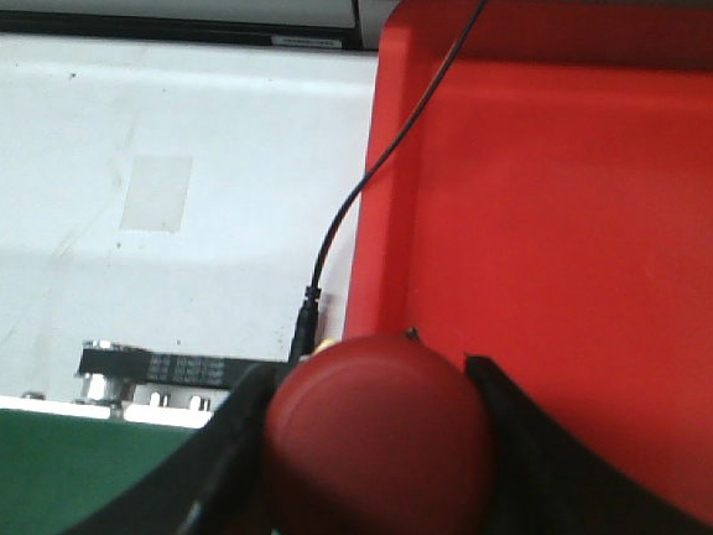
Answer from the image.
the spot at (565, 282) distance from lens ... 0.272 metres
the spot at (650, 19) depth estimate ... 0.268 metres
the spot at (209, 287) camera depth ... 0.290 metres
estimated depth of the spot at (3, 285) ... 0.300 metres
